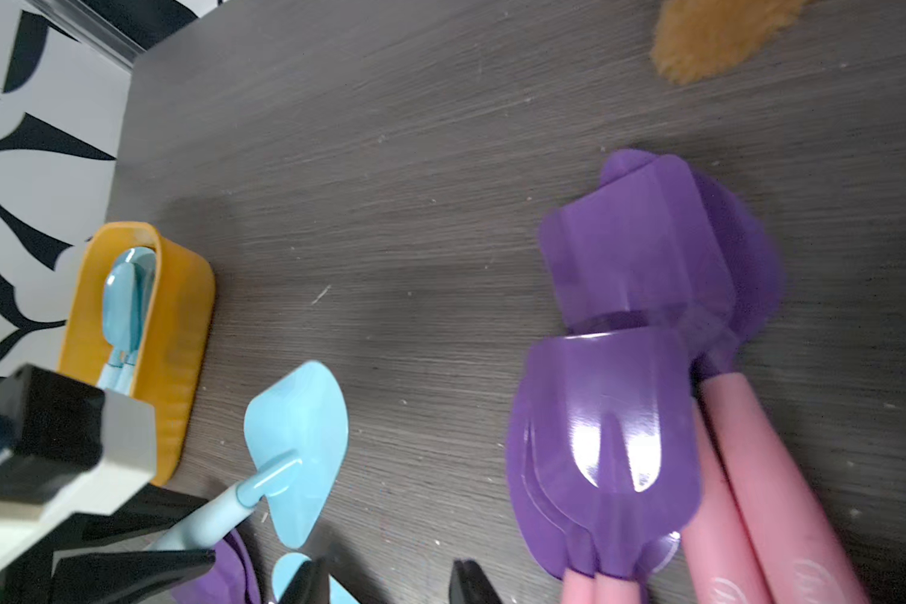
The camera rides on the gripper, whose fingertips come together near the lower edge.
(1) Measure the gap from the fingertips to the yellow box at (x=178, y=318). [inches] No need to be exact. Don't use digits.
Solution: Thirteen inches
